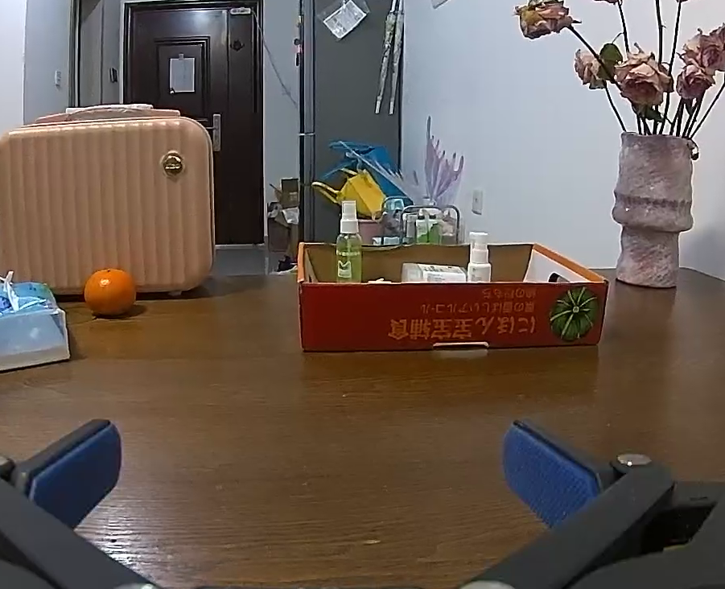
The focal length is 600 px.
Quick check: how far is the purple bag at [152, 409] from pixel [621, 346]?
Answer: I don't see any purple bag in this image.
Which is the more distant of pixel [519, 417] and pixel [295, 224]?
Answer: Pixel [295, 224]
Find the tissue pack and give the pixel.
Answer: [16, 327]
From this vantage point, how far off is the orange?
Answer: 67.1 cm
